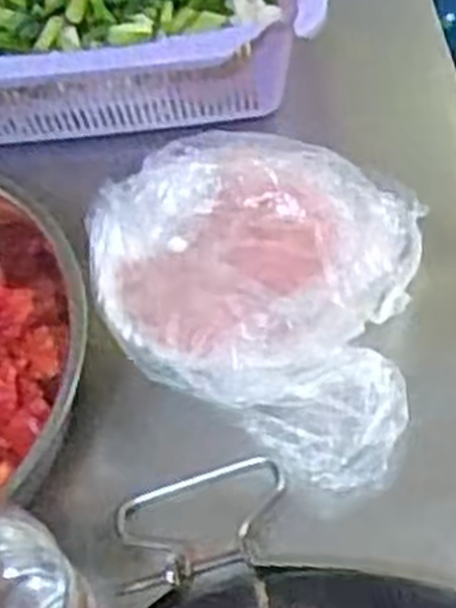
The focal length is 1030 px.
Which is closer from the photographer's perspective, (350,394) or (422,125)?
(350,394)

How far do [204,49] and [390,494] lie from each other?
0.28 meters

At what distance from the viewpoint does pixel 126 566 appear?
1.814 feet

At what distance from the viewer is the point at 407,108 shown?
1179 millimetres

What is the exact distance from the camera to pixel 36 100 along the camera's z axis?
2.141ft

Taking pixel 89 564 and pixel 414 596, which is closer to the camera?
pixel 414 596

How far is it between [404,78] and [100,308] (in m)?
0.69

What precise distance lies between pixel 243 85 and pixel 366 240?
0.17 meters

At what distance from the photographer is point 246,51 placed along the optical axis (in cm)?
60.2

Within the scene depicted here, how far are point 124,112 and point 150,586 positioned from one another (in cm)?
30.3

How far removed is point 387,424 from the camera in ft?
1.75

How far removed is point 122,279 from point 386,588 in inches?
8.60

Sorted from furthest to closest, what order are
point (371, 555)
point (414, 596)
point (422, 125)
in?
1. point (422, 125)
2. point (371, 555)
3. point (414, 596)

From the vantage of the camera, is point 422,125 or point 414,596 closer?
point 414,596

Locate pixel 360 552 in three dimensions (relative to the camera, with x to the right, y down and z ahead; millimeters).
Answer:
(67, 124, 517)

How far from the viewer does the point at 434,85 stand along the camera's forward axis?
1157 mm

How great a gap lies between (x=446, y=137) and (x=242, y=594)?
84.0 centimetres

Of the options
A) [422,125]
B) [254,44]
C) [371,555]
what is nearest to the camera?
[371,555]

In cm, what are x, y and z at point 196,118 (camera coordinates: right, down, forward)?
(-2.1, -12.2, 67.3)

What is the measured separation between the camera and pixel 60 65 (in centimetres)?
59.0

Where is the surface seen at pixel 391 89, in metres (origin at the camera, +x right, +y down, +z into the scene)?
(0.188, -0.247, 1.159)

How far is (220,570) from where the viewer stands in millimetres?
512

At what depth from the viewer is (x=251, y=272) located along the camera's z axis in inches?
21.47
